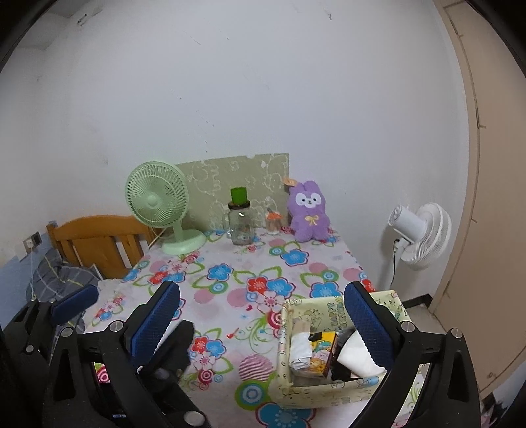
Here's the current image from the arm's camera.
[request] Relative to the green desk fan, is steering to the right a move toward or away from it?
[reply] away from
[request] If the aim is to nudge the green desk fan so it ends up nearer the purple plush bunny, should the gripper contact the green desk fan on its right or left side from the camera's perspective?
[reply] left
